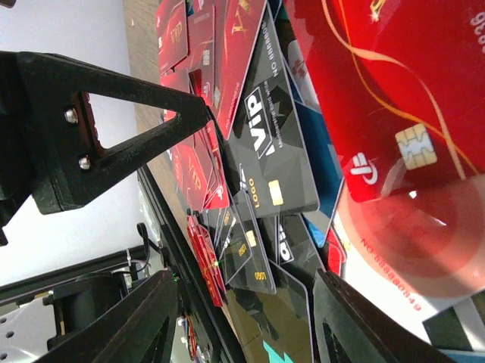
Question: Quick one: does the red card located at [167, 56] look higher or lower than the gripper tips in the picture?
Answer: higher

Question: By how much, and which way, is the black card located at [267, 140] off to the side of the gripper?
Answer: 0.9 centimetres to the right

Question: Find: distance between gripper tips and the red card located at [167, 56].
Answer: 21.4 centimetres

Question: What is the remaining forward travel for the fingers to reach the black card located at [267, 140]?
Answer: 5.7 centimetres

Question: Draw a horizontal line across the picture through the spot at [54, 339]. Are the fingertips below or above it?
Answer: above

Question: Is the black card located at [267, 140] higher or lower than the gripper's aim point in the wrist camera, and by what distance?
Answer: 3.2 centimetres up

